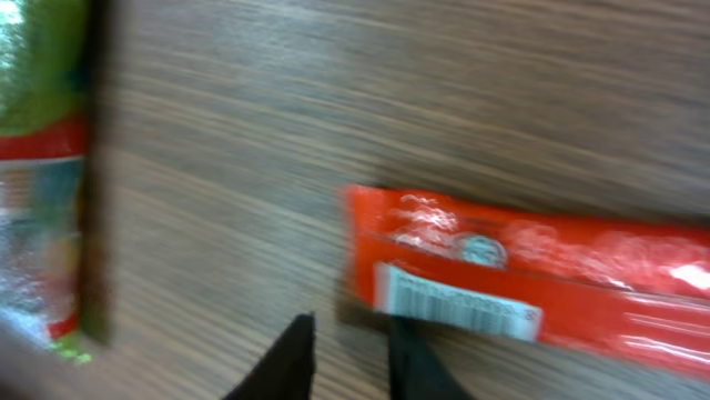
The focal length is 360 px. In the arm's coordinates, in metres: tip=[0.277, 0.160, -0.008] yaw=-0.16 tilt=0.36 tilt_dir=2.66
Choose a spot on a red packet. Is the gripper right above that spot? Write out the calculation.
Red packet: at (580, 283)
Going straight down, the gripper lands at: (358, 318)
Gap right in the picture ≈ 0.049 m
Gap up in the picture ≈ 0.024 m
Picture right, in the arm's axes = (cos(yaw), sin(yaw)) = (cos(-0.16), sin(-0.16)) = (0.987, -0.159)
Picture up, in the arm's axes = (-sin(yaw), cos(yaw)) = (0.159, 0.987)
Move = gap right * picture right + gap up * picture up = 0.049 * (0.987, -0.159) + 0.024 * (0.159, 0.987) = (0.052, 0.016) m
New position = tip + move = (0.277, 0.160) + (0.052, 0.016) = (0.329, 0.176) m
Distance to move = sqrt(0.052^2 + 0.016^2) = 0.054 m
Lined up (within 0.02 m)? 0.054 >= 0.02, so no
